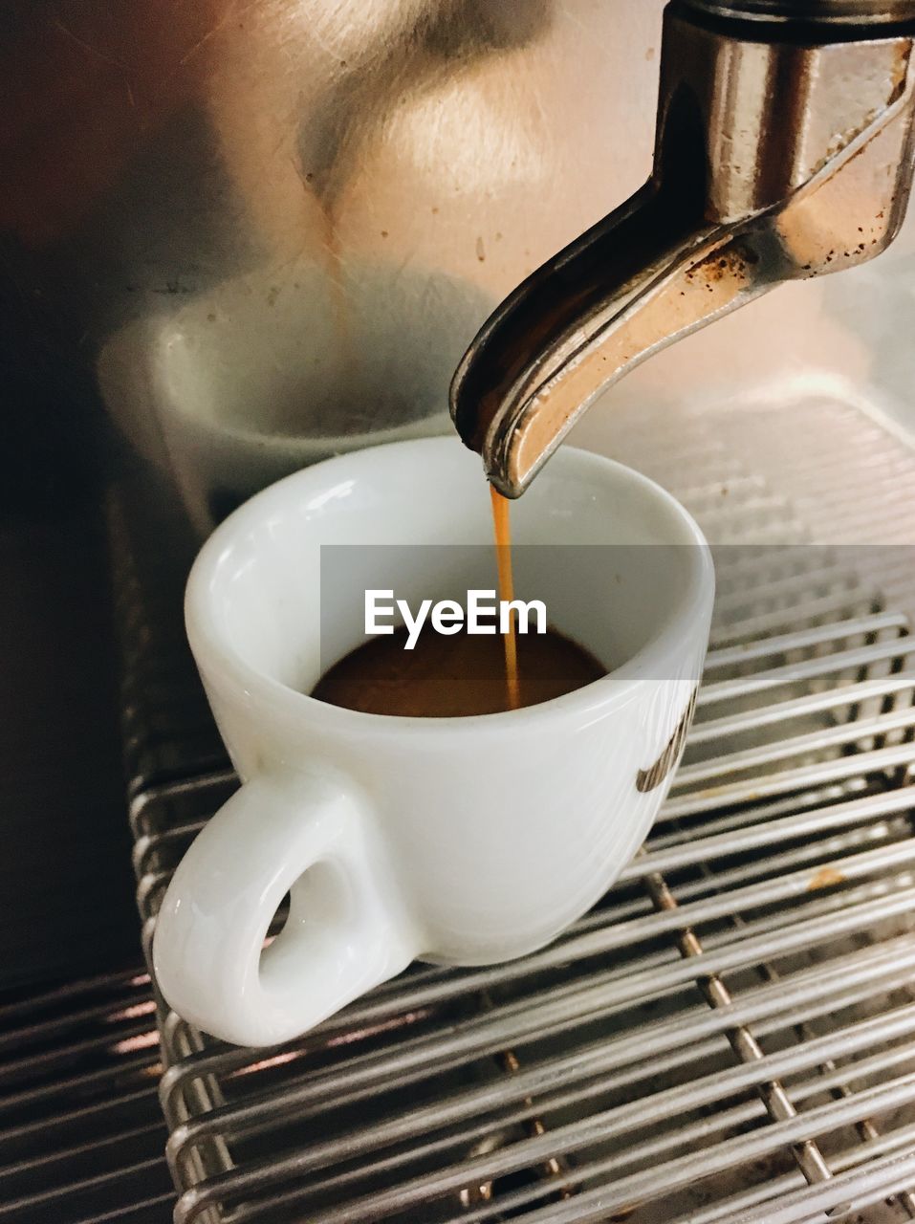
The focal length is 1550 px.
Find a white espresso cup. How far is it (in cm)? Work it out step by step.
Position in the image: (423, 781)
Edges: (192, 1021), (633, 472)
Size in the image = sqrt((633 - 192)^2 + (1021 - 472)^2) = 704 px
Actual size ≈ 8.4 cm
Distance = focal length * actual size / size in the image = 1550 * 8.4 / 704 = 18.5 cm
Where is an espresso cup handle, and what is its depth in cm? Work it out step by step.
Position in the image: (249, 897)
Edges: (205, 1030), (356, 799)
Size in the image = sqrt((356 - 205)^2 + (1030 - 799)^2) = 276 px
Actual size ≈ 3.1 cm
Distance = focal length * actual size / size in the image = 1550 * 3.1 / 276 = 17.4 cm
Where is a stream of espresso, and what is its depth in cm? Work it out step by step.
Position in the image: (507, 590)
Edges: (491, 485), (513, 708)
Size in the image = sqrt((513 - 491)^2 + (708 - 485)^2) = 224 px
Actual size ≈ 3.0 cm
Distance = focal length * actual size / size in the image = 1550 * 3.0 / 224 = 20.8 cm
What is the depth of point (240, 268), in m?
0.21
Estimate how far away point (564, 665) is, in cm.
22.6
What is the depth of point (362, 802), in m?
0.18
